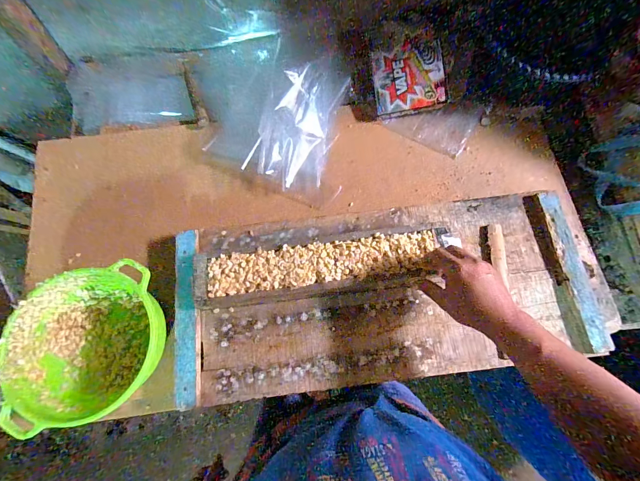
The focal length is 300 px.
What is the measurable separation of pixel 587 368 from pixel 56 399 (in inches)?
27.51

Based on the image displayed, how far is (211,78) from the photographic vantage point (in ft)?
2.140

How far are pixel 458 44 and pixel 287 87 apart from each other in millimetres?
351

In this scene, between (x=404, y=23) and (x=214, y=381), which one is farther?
(x=404, y=23)

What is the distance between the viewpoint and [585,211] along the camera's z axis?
2.028 feet

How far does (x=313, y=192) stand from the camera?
0.588m

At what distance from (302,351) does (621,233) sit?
63.6 cm

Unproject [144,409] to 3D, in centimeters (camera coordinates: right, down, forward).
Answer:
(-29.0, 27.9, 50.2)

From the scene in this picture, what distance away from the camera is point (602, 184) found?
0.589 meters

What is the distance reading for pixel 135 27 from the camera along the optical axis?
0.647m

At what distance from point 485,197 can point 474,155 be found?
97 millimetres

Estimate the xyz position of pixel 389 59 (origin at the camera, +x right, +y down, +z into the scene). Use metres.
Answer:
(0.139, -0.364, 0.612)

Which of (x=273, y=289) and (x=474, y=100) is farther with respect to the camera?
(x=474, y=100)

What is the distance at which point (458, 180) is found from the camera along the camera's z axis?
60.3cm

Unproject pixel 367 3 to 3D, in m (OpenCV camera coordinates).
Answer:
(0.093, -0.460, 0.590)

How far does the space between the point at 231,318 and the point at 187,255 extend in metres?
0.129

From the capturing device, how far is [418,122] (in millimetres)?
632

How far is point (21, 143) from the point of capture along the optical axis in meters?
0.905

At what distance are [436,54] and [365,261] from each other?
1.480ft

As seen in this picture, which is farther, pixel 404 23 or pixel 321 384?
pixel 404 23

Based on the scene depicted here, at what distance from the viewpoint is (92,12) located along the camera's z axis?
624mm
